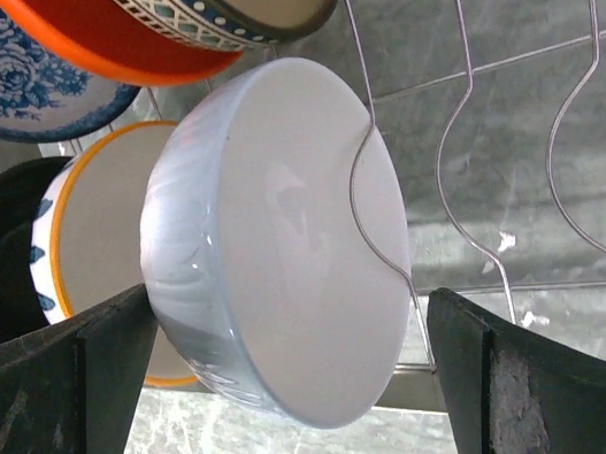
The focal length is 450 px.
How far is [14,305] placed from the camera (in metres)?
0.251

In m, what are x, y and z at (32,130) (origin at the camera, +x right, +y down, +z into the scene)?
(-0.139, -0.050, 0.234)

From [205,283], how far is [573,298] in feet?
0.587

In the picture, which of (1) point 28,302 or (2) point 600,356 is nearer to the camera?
(2) point 600,356

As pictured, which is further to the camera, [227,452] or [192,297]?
[227,452]

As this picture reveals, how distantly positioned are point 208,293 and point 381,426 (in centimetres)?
21.9

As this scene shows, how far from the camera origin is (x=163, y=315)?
0.396 feet

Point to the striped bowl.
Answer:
[106, 256]

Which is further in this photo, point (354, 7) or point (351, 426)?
point (351, 426)

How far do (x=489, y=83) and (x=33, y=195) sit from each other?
0.247 m

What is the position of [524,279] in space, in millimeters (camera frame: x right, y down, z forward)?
(107, 25, 214)

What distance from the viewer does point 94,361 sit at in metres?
0.103

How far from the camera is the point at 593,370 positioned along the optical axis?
77 mm

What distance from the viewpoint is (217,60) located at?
160mm

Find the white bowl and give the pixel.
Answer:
[278,245]

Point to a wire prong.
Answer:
(352, 199)

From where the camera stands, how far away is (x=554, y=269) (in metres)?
0.206

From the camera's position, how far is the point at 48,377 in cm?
8.5

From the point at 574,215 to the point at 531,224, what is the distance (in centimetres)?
1.8

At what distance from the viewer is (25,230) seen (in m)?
0.257
